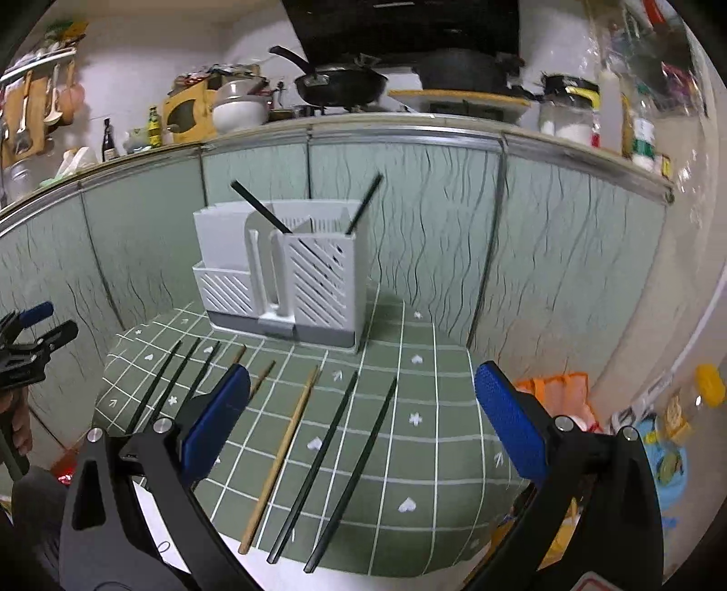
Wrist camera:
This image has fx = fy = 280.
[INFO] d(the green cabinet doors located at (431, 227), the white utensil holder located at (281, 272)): 38.6 cm
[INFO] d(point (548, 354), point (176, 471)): 76.3 cm
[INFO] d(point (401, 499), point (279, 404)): 16.9 cm
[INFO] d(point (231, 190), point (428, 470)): 87.3 cm
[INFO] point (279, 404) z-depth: 29.0 cm
